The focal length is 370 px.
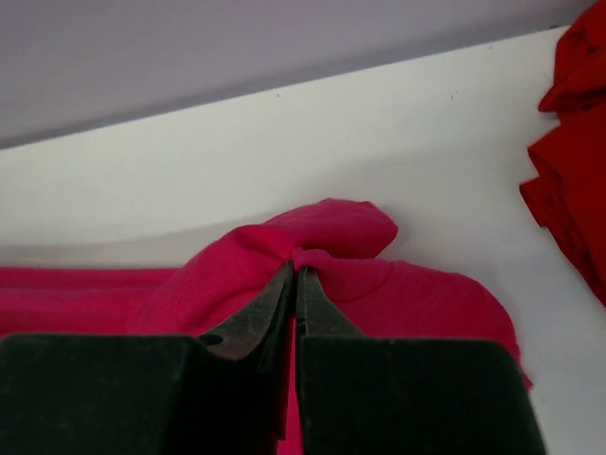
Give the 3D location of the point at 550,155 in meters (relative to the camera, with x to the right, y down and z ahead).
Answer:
(0.155, -0.045, 0.238)

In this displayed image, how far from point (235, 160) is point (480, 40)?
0.219 metres

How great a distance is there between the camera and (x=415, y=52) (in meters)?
0.301

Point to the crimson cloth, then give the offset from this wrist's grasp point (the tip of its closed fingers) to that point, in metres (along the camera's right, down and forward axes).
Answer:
(417,293), offset (0.065, 0.020, 0.061)

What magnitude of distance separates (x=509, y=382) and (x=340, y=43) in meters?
0.297

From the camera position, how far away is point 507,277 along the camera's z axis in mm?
258

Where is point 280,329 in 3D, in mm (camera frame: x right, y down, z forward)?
(-7, 23, 84)

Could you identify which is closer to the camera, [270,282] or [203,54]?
[270,282]

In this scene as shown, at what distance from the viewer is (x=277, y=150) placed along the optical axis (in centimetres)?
29.9

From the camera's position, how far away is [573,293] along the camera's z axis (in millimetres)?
251

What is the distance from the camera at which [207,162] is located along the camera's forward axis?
30.7cm

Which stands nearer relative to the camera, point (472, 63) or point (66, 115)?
point (472, 63)

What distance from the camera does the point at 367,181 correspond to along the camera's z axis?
284 millimetres

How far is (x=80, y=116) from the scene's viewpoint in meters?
0.325

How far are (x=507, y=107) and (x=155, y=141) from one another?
11.16 inches

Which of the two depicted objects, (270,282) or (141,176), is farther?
(141,176)

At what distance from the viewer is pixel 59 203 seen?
32.3 centimetres

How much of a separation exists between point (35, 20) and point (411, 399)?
291 millimetres
